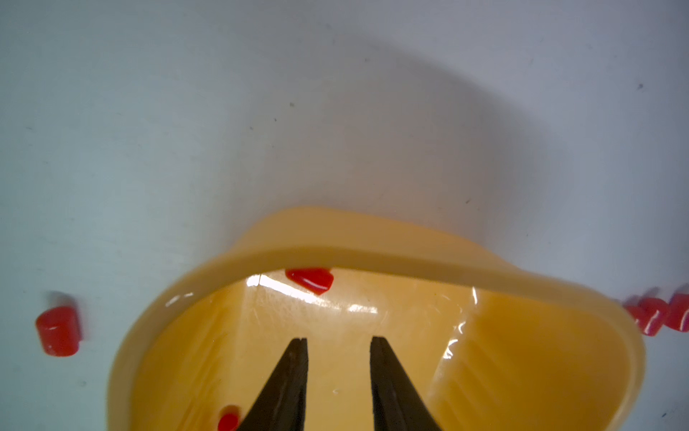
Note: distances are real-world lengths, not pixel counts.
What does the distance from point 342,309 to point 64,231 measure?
5.25 inches

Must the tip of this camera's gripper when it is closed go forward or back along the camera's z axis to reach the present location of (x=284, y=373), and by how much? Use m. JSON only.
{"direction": "back", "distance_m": 0.021}

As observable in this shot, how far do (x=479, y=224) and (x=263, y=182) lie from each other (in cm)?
11.4

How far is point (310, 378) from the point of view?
0.149 m

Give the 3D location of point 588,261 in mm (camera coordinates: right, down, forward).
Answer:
(152, 28, 148)

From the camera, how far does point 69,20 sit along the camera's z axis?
0.084 meters

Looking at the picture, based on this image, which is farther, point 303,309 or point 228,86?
point 303,309

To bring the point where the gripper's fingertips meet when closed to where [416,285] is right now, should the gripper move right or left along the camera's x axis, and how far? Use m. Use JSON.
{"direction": "right", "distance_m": 0.042}

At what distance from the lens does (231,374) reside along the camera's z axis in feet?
0.462

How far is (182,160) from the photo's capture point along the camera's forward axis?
0.103 meters

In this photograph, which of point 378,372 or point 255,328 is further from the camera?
point 255,328

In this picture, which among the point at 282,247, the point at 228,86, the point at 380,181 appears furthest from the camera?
the point at 380,181

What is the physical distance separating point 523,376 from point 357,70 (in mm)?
153

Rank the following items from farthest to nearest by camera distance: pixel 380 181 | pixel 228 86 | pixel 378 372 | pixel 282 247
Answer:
1. pixel 380 181
2. pixel 228 86
3. pixel 378 372
4. pixel 282 247

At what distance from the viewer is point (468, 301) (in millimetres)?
143

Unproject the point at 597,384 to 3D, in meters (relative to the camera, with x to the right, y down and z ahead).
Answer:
(0.094, 0.059, 0.088)

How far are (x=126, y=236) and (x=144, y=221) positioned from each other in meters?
0.011

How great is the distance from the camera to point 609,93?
115 mm

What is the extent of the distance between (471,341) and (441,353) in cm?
2.1

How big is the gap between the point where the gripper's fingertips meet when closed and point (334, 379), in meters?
0.074

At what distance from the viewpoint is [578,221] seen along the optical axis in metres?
0.137

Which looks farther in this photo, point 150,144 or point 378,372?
point 150,144

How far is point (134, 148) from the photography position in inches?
3.90

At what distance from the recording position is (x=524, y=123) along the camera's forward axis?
0.115 metres

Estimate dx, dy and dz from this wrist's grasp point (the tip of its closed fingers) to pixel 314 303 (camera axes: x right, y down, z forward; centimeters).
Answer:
(-1.4, -0.4, 3.7)

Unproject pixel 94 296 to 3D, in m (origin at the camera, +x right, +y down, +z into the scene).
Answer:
(-0.120, 0.038, 0.118)

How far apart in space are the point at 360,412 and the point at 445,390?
0.059 m
